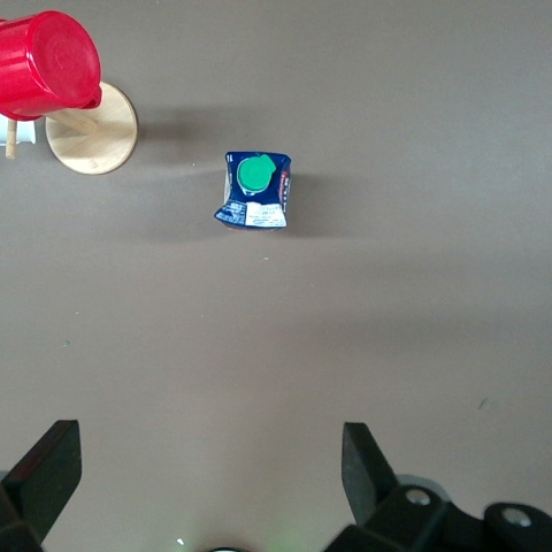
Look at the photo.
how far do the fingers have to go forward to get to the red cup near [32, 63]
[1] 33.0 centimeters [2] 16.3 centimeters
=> [2] 16.3 centimeters
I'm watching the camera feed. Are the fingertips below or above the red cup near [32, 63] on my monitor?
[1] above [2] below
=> [2] below
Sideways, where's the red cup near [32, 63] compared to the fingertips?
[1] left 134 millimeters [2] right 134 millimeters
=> [1] left 134 millimeters
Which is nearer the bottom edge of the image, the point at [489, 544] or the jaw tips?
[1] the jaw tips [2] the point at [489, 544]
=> [2] the point at [489, 544]
